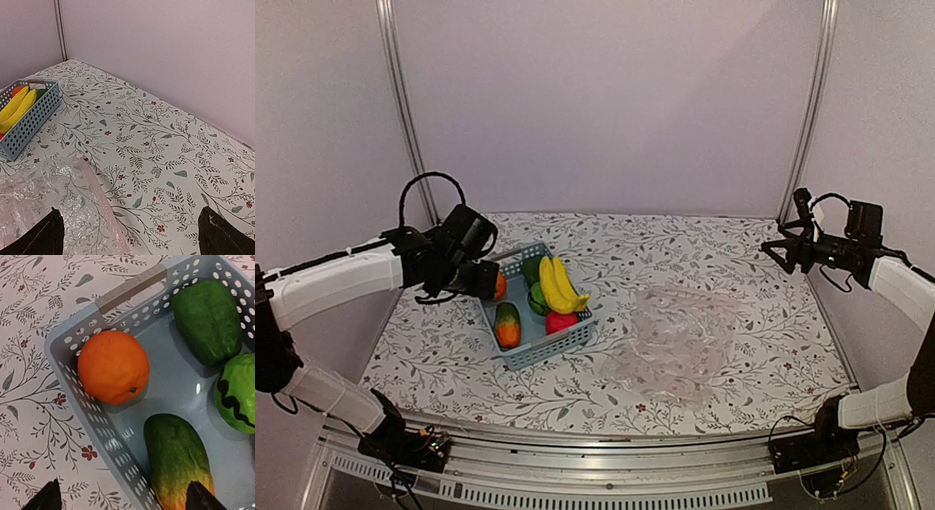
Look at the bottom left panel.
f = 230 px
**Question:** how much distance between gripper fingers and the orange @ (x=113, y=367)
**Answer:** 12.4 centimeters

